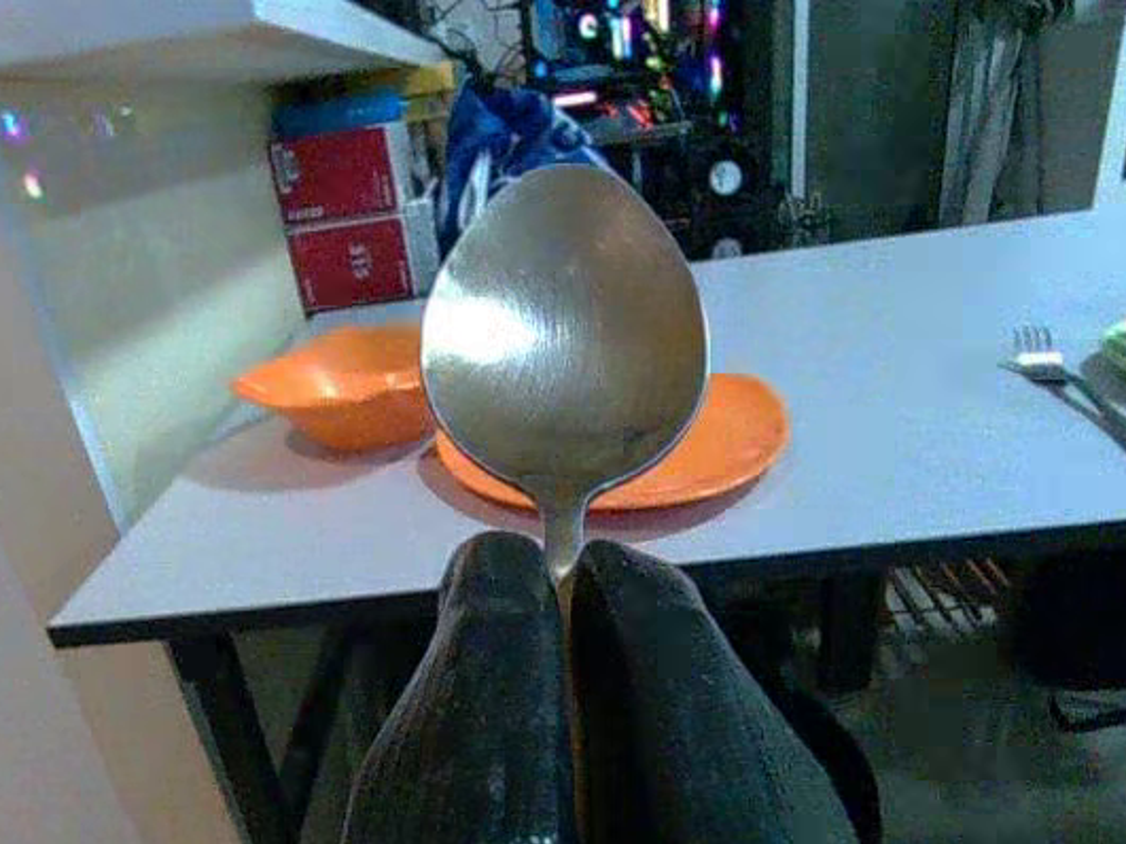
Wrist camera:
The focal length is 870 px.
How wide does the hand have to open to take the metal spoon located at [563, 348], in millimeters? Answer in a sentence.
Width-wise, the metal spoon located at [563, 348] comes in at 44 millimeters.
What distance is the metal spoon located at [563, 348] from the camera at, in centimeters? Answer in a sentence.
The metal spoon located at [563, 348] appears at a camera distance of 12.6 centimeters.
